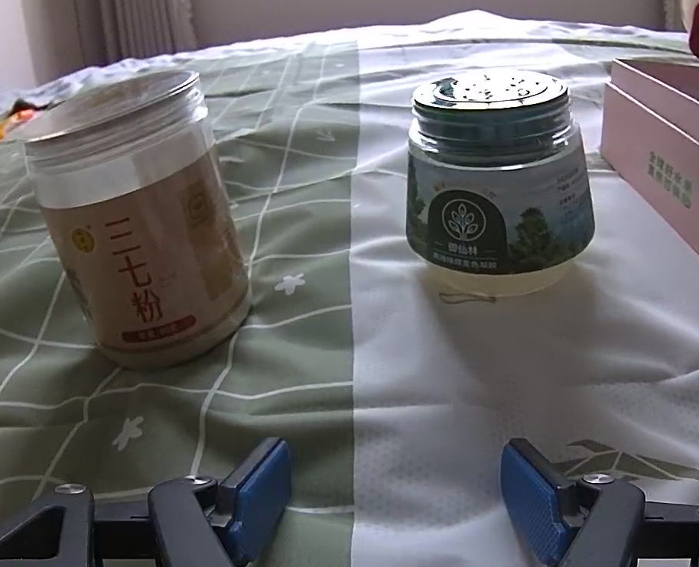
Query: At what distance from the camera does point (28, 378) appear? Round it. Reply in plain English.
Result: The camera sees point (28, 378) at a depth of 21 cm.
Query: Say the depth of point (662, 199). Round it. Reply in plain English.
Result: From the viewpoint of this photo, point (662, 199) is 27 cm away.
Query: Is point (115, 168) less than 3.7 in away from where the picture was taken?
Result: no
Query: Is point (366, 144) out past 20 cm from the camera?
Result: yes
